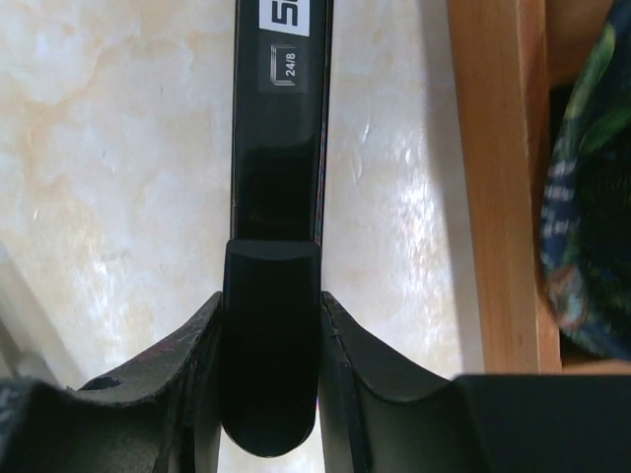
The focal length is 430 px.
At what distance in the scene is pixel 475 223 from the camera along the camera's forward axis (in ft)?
0.529

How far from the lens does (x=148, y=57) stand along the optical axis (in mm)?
148

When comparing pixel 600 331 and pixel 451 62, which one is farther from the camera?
pixel 451 62

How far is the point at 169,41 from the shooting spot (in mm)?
146

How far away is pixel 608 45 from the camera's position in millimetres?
90

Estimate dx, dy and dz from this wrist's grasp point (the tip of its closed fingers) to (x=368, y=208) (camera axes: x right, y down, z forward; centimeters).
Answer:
(3.4, -3.2, 1.7)

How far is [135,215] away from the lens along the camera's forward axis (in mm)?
164

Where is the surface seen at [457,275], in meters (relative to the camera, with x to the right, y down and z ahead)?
(0.056, 0.015, 0.173)

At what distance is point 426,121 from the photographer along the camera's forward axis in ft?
0.512

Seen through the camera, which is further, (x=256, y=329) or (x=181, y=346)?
(x=256, y=329)

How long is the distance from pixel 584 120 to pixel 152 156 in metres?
0.135

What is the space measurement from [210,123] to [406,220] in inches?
3.24

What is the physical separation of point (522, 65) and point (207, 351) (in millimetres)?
101

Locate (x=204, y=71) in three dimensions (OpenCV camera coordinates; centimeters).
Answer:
(-4.0, -5.9, 14.9)

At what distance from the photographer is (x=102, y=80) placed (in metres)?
0.149

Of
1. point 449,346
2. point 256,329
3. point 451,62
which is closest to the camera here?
point 256,329

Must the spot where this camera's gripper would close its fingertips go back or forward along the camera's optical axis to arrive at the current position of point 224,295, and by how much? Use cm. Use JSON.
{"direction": "back", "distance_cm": 3.1}

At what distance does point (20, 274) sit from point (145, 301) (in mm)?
54

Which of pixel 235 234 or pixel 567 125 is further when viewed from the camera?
pixel 235 234

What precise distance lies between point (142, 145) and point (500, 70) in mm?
121

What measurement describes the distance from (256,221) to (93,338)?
11.2 centimetres

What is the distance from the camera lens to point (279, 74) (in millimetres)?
115

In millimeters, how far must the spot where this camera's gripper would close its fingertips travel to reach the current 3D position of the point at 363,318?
47

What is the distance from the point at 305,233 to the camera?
121mm

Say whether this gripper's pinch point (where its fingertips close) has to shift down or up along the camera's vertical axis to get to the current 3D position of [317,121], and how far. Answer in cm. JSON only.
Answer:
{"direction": "up", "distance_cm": 5.3}

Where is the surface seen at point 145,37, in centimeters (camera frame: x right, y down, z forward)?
(-6.0, -7.0, 14.6)

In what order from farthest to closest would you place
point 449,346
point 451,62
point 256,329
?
point 449,346 → point 451,62 → point 256,329
